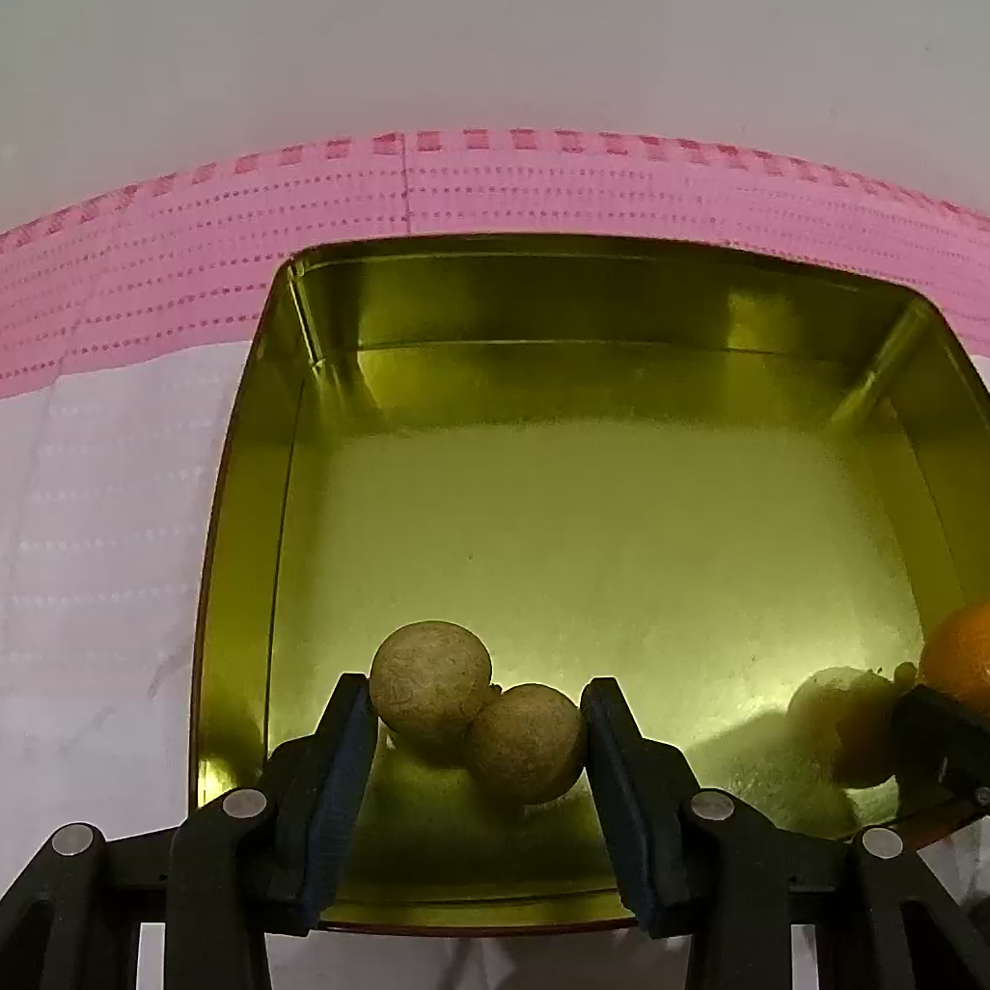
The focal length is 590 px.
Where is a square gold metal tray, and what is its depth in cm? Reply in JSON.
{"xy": [705, 478], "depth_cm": 17.9}
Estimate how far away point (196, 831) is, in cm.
6.4
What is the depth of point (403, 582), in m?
0.162
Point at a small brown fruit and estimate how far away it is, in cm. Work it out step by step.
Position in the image: (529, 734)
Edge pixels: (467, 744), (583, 744)
Span in the image = 583 − 467 = 116 px
Physical span ≈ 2.1 cm
Distance = focal length × physical span ÷ span in the image = 590 × 2.1 ÷ 116 = 10.7 cm
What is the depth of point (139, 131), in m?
0.235
